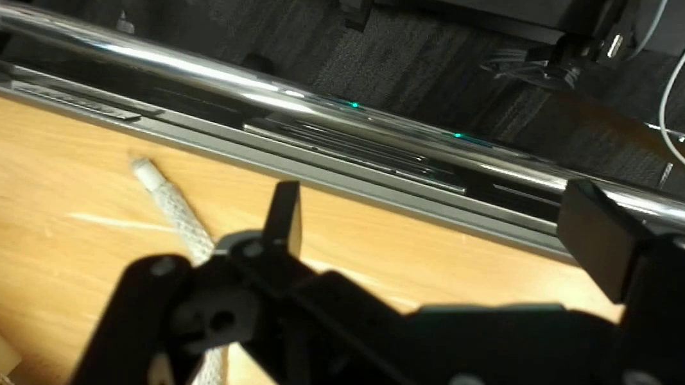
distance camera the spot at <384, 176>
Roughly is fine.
35 cm
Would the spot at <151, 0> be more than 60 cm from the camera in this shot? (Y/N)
Y
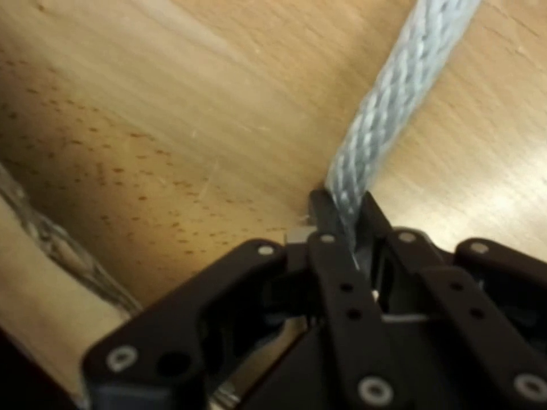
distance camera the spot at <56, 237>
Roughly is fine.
12 cm
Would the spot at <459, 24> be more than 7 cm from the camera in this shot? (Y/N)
Y
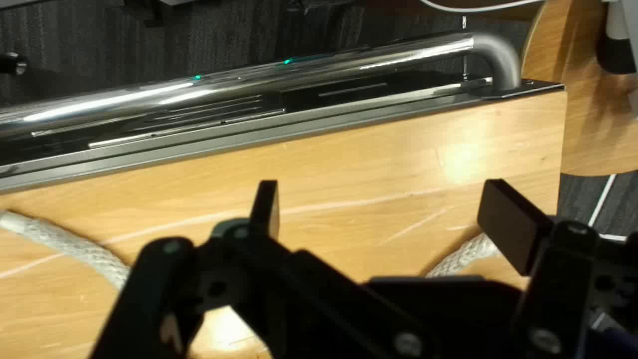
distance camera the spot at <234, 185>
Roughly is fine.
32 cm
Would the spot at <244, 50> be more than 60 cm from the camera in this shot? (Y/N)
Y
